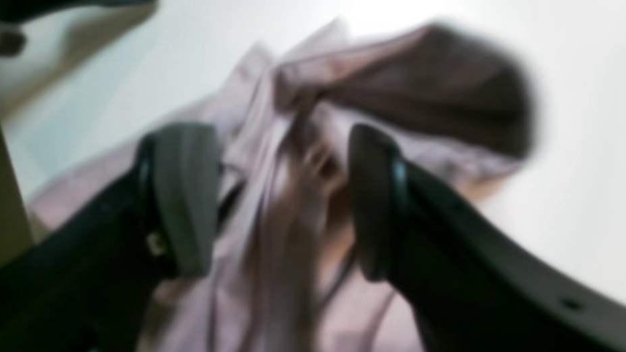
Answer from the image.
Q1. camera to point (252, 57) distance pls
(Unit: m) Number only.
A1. 0.200

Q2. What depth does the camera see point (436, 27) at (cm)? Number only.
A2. 22.1

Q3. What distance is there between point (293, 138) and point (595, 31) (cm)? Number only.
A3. 21.4

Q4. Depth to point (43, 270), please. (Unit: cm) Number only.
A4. 5.8

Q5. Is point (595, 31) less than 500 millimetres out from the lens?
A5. Yep

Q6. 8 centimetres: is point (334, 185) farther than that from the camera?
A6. Yep

